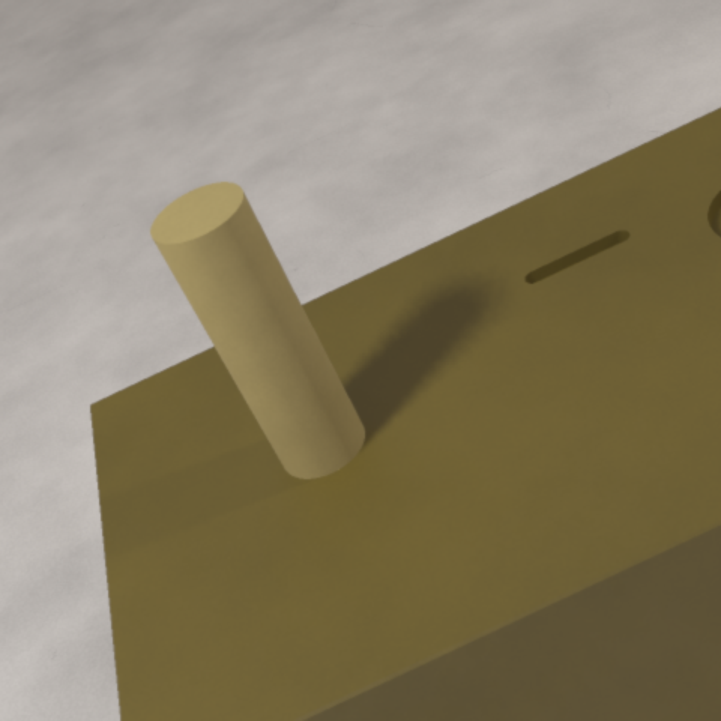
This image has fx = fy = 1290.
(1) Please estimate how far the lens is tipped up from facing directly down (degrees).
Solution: Roughly 55°.
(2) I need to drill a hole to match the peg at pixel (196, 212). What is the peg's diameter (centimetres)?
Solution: Roughly 2 cm.
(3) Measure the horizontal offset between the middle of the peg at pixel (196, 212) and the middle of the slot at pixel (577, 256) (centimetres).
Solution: Roughly 7 cm.
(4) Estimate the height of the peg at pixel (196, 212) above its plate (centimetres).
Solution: Roughly 6 cm.
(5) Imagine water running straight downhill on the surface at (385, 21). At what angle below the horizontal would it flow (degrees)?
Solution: Roughly 0°.
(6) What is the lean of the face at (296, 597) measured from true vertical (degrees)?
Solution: Roughly 90°.
